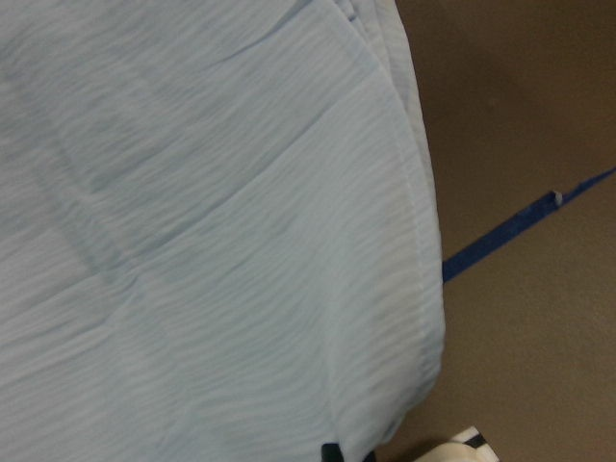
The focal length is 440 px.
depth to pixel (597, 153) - 8.9 inches
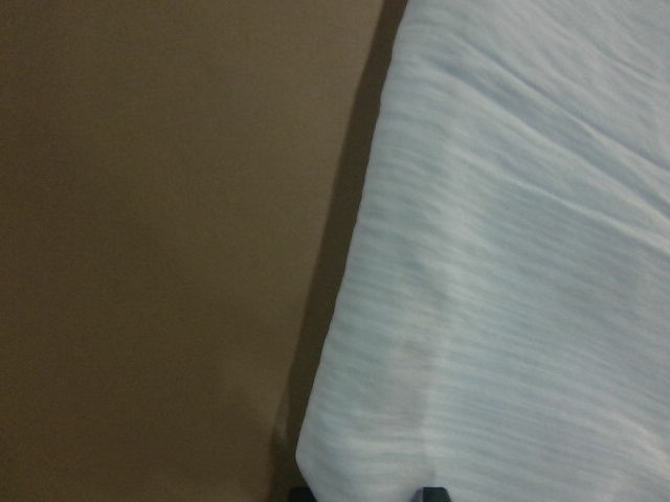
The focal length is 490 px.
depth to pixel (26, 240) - 5.0 inches
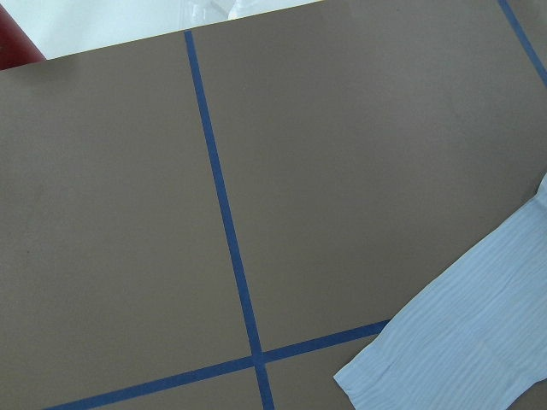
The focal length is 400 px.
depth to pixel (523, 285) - 15.3 inches
